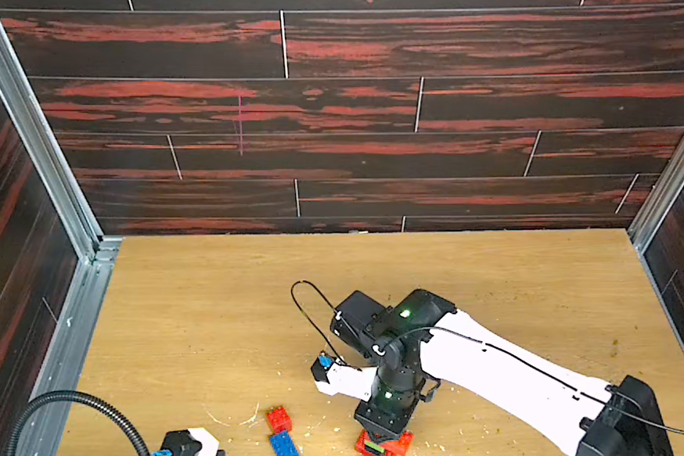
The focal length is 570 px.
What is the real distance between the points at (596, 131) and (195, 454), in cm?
90.6
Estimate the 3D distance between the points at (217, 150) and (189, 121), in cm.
7.2
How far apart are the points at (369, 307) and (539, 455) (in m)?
0.44
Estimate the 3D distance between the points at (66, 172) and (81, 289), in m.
0.24
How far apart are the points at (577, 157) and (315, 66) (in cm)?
53.0
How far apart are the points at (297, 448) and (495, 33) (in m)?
0.73
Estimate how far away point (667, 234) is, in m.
1.18
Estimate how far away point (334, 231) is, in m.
1.24
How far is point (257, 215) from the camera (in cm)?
122.6
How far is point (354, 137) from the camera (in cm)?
103.3
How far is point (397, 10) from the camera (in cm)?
86.4
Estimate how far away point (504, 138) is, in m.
1.05
